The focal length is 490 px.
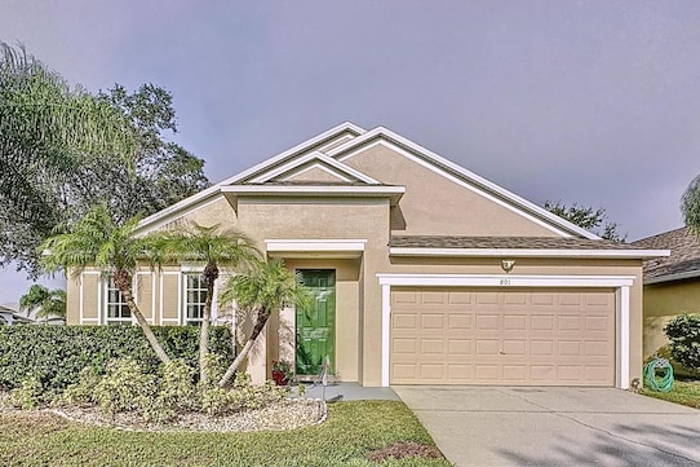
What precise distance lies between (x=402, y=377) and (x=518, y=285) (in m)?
3.29

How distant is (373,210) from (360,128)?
5260 mm

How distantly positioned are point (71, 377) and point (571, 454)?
8.64 meters

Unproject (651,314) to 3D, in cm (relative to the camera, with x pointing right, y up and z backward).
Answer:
(1017, -274, -1633)

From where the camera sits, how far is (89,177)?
2108cm

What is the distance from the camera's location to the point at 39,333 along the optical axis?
9584 mm

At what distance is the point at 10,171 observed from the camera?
10.2 meters

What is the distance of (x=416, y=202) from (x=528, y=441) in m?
7.58

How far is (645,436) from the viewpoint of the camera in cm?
689

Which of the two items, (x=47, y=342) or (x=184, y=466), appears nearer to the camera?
(x=184, y=466)

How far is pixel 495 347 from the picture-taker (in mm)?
10931

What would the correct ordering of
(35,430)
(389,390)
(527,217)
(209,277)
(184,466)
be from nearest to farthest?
(184,466)
(35,430)
(209,277)
(389,390)
(527,217)

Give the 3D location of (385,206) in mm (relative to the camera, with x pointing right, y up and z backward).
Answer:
(778, 587, -10749)

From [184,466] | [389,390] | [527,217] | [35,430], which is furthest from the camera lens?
[527,217]

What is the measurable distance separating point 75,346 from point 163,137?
55.4ft

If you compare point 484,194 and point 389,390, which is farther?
point 484,194

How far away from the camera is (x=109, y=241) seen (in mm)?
8198

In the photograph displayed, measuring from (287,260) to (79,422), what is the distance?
5.53 meters

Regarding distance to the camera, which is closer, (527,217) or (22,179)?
(22,179)

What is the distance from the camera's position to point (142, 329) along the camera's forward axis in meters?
9.15

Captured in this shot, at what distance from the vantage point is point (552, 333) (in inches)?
431

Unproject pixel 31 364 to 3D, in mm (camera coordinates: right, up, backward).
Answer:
(-6044, -2482, -9460)

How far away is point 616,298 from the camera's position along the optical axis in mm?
10922
